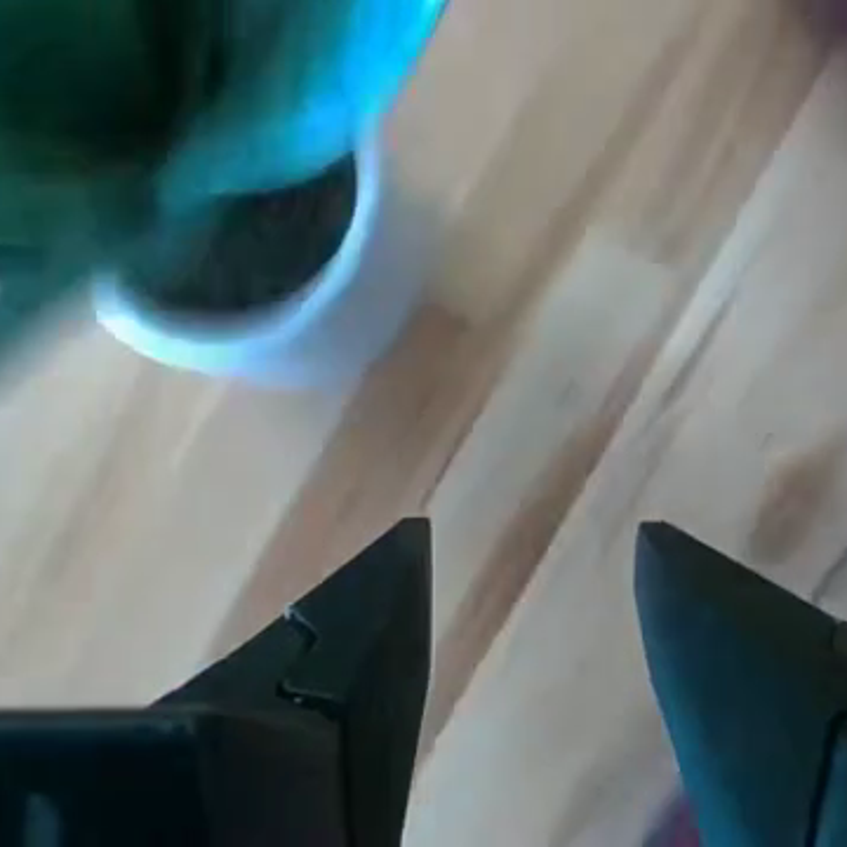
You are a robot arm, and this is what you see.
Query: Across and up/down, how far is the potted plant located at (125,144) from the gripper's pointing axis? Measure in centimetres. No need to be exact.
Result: Move 8 centimetres left and 6 centimetres up.
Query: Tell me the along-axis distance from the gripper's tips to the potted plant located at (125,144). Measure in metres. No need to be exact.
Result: About 0.06 metres.
